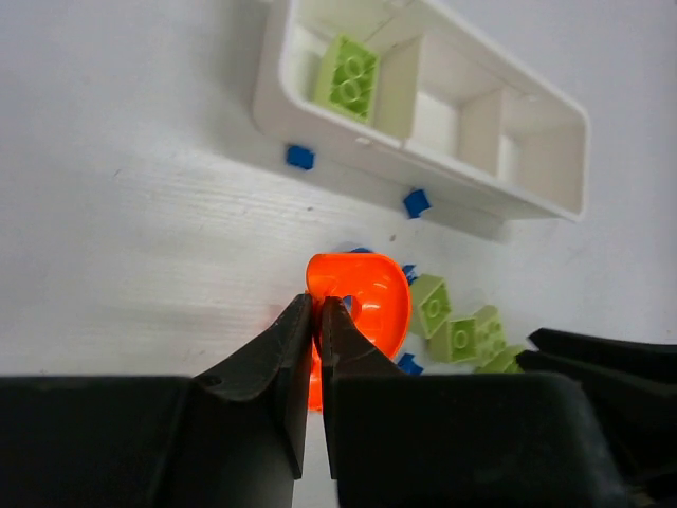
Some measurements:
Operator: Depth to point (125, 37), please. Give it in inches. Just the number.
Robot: 8.2
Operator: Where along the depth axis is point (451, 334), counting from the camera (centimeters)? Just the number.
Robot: 30.6
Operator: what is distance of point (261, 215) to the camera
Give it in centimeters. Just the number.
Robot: 24.6
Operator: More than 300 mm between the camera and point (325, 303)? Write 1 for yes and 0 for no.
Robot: 0
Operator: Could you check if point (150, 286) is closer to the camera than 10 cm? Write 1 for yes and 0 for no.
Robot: 0
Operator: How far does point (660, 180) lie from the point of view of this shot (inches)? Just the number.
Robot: 22.3
